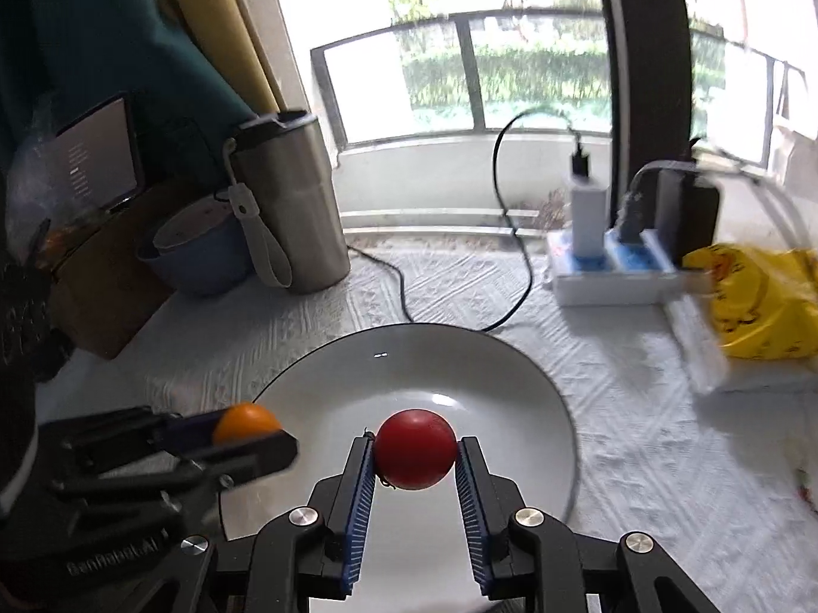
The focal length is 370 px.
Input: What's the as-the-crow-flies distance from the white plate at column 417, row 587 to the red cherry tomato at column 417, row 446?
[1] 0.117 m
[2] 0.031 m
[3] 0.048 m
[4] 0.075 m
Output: [4] 0.075 m
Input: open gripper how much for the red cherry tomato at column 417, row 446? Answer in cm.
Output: 2.6 cm
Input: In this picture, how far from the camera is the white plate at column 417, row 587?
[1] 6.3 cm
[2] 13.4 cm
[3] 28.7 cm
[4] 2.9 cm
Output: [2] 13.4 cm
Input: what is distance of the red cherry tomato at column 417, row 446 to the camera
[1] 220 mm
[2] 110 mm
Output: [2] 110 mm
